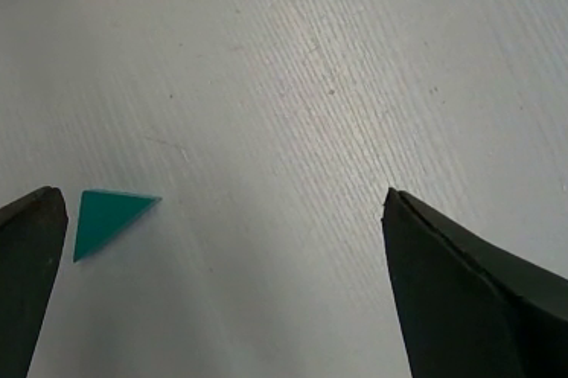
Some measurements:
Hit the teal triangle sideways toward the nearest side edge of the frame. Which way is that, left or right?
Left
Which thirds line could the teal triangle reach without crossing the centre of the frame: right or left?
Left
